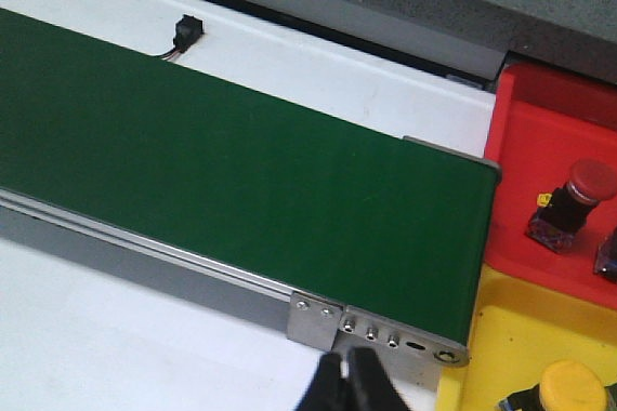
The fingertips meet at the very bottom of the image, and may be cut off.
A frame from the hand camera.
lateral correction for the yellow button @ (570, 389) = Right.
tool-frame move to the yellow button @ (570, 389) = 0.122 m to the right, 0.108 m down and 0.155 m forward.
